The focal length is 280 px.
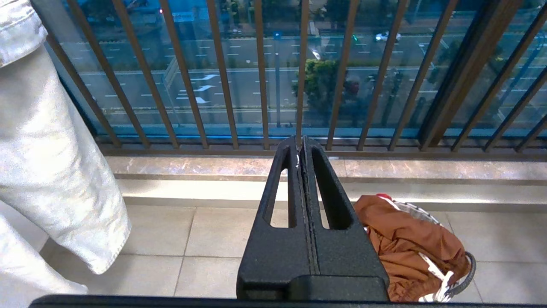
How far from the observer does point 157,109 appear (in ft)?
3.633

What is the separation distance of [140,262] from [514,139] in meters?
1.708

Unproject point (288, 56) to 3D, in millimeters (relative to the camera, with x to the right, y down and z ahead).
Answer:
(56, -324, 903)

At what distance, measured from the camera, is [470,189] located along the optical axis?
1.204 m

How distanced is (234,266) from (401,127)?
905mm

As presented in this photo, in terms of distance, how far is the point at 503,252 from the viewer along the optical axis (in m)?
1.179

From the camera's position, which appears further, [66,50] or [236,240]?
[236,240]

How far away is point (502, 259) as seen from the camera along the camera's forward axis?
1.163 meters

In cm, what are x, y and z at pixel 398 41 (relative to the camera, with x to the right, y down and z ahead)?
(39.2, -35.2, 84.7)

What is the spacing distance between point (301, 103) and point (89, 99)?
813 millimetres

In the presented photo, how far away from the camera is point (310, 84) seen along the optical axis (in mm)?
984

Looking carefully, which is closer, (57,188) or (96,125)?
(57,188)

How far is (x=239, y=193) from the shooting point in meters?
1.313

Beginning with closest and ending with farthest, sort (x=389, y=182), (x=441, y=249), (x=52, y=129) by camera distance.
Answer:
(x=52, y=129), (x=441, y=249), (x=389, y=182)

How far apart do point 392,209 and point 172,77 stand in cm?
86.8

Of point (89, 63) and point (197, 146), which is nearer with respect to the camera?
point (89, 63)

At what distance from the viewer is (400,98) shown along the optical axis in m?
1.015

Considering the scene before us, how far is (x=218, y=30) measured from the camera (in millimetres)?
840

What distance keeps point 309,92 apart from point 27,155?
807 millimetres

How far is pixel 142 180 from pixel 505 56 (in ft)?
4.789

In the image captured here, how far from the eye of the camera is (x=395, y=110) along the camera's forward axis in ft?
3.477

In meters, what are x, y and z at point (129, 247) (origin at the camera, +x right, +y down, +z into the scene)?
(-0.669, 0.431, 1.309)

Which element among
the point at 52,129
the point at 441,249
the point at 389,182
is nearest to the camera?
the point at 52,129
